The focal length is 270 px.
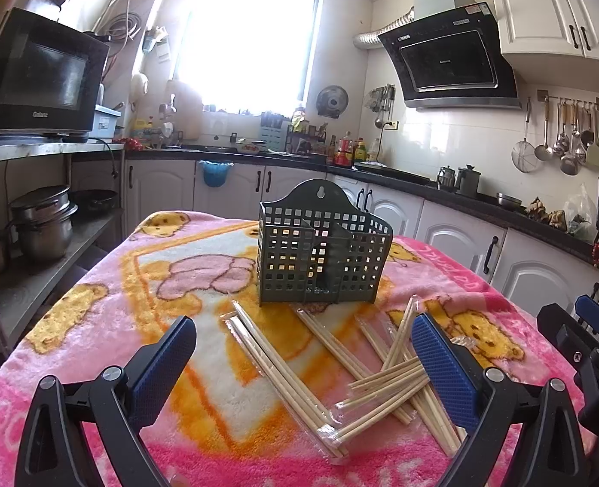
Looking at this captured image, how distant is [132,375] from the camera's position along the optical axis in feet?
0.20

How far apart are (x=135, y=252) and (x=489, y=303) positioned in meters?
0.66

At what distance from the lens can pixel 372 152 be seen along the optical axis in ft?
6.20

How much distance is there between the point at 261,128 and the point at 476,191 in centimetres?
159.6

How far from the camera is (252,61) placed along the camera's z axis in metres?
1.80

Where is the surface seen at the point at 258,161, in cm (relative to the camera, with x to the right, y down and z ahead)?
(-24.1, -47.7, 148.5)

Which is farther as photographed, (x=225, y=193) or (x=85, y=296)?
(x=225, y=193)

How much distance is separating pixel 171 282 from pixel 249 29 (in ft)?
7.62

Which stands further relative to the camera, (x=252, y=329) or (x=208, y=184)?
(x=208, y=184)

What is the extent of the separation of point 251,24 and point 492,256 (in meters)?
2.40

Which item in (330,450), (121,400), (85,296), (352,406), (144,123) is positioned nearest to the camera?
(121,400)

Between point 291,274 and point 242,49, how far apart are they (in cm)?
221.3

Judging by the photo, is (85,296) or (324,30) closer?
(85,296)

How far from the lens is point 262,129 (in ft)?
6.38

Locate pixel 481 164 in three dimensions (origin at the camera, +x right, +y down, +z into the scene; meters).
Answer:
(1.016, -0.443, 1.176)

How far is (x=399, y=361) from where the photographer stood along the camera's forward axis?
0.25 m

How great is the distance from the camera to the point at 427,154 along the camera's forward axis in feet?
5.11

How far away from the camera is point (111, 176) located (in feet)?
3.85

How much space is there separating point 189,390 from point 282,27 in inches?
102.08

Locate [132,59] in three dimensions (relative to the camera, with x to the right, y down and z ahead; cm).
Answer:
(-108.4, -120.1, 114.5)

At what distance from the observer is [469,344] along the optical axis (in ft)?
0.94

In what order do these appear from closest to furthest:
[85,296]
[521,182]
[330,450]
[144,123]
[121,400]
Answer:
[121,400], [330,450], [85,296], [521,182], [144,123]

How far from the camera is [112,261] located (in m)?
0.37
